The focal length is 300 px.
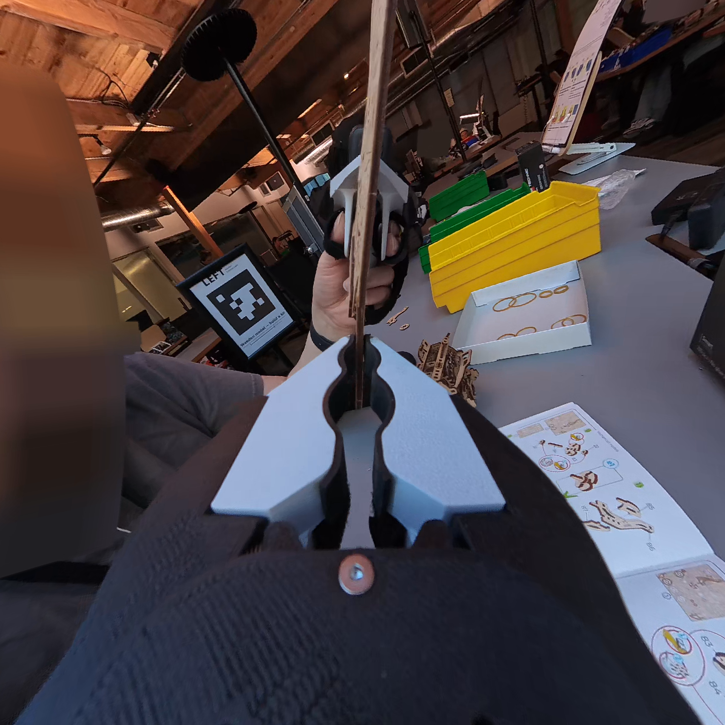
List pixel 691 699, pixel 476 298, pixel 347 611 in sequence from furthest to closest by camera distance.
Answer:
pixel 476 298 → pixel 691 699 → pixel 347 611

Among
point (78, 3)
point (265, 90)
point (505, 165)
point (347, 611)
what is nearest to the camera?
point (347, 611)

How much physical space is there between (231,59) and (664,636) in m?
2.28

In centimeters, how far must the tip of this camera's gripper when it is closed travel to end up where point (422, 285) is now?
76.1

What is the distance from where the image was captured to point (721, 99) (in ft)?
8.77

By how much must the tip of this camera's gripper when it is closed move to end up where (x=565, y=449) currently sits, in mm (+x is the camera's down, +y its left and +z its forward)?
(92, -186, 122)

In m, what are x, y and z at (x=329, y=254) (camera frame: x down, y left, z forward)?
(-0.095, 0.029, 0.266)

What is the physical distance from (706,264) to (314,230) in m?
0.79

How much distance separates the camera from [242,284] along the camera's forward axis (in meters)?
0.96

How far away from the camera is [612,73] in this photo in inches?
113.85

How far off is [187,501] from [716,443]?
343mm

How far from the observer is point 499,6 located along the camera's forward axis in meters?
4.69

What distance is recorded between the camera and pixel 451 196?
4.798ft

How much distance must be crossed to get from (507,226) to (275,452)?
0.78 metres

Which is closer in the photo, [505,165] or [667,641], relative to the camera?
[667,641]

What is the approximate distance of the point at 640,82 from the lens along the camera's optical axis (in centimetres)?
303.0

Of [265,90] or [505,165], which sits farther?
[265,90]

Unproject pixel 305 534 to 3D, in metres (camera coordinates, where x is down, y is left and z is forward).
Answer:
(0.042, 0.014, 0.074)

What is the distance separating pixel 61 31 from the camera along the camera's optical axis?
2.72 metres

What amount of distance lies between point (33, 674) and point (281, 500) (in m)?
0.35

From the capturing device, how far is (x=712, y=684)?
0.15 meters

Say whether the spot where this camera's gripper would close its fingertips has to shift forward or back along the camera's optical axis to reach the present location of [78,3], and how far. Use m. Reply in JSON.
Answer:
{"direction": "forward", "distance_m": 2.317}

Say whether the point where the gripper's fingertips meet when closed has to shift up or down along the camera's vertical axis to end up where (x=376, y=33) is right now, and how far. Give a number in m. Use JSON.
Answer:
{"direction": "up", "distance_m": 0.082}

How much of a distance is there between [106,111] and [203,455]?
5710mm

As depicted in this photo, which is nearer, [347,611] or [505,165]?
[347,611]

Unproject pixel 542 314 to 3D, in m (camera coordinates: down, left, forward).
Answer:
(-0.073, -0.275, 0.464)

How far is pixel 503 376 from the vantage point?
404 millimetres
